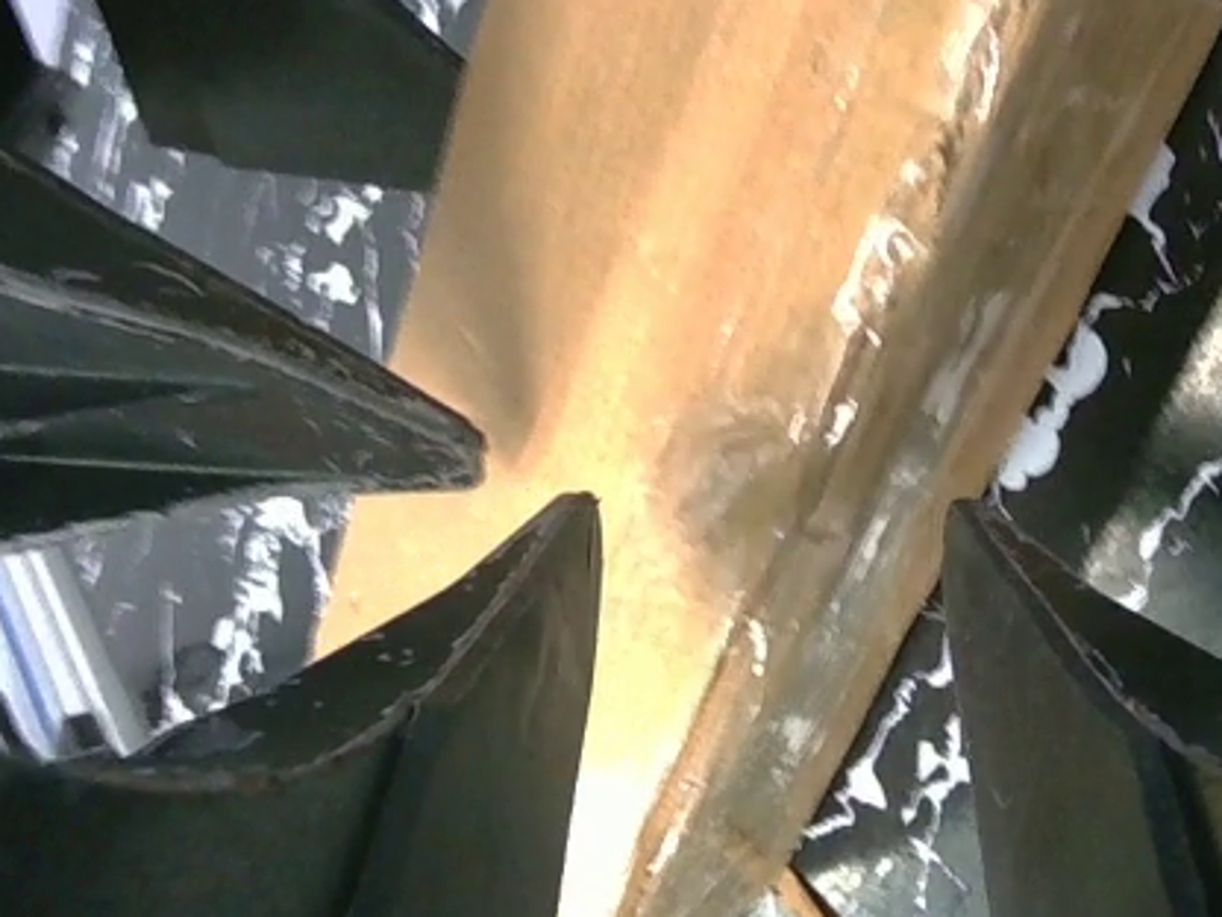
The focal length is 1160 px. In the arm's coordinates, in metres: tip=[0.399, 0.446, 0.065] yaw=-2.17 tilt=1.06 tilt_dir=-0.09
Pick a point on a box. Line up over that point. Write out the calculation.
Box: at (821, 104)
Where the gripper would land: (770, 518)
Gap right in the image ≈ 0.014 m
Gap up in the image ≈ 0.051 m
Image right, in the arm's axes = (cos(yaw), sin(yaw)) = (cos(-2.17), sin(-2.17)) = (-0.564, -0.826)
Image up, in the arm's axes = (-sin(yaw), cos(yaw)) = (0.826, -0.564)
Move = gap right · image right + gap up · image up = 0.014 · (-0.564, -0.826) + 0.051 · (0.826, -0.564) = (0.034, -0.040) m
New position = tip + move = (0.399, 0.446) + (0.034, -0.040) = (0.433, 0.406) m
Distance to move = √(0.034² + (-0.040)²) = 0.052 m
Lined up already (within 0.02 m)? 0.052 ≥ 0.02, so no
